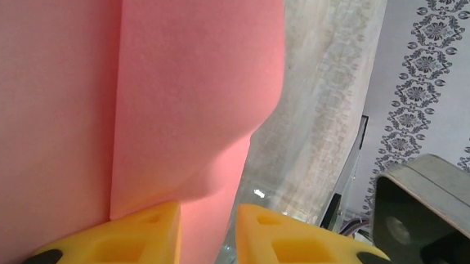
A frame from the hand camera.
The fingertips would come level with the pink paper at pixel (201, 57) after a forward move of 0.009 m.
Seen from the wrist camera, the pink paper at pixel (201, 57) is offset from the fingertips by 0.002 m to the left.
For the arm to point straight at the pink paper at pixel (201, 57), its up/down shift in the gripper's own frame is 0.046 m up.
